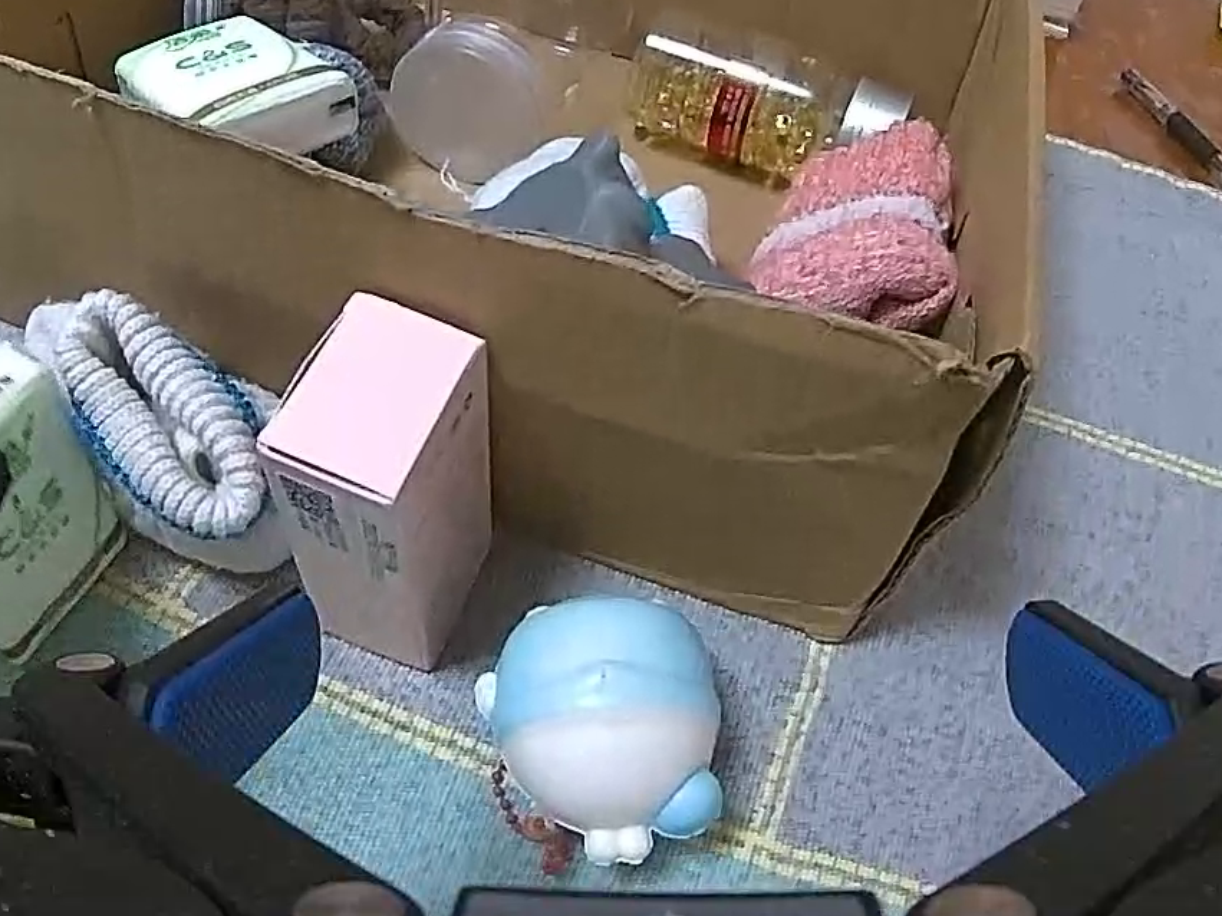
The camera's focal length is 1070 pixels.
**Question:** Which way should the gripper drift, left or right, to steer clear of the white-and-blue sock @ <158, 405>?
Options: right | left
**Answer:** right

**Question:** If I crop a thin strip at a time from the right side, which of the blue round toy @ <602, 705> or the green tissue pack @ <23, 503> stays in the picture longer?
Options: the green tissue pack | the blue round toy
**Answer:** the green tissue pack

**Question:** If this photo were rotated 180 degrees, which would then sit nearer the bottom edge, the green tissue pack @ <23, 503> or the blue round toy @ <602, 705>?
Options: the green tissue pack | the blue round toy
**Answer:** the green tissue pack

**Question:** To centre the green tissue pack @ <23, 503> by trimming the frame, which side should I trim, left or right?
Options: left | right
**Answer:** right

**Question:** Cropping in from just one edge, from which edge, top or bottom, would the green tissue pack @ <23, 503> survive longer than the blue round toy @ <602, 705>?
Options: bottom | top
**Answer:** bottom

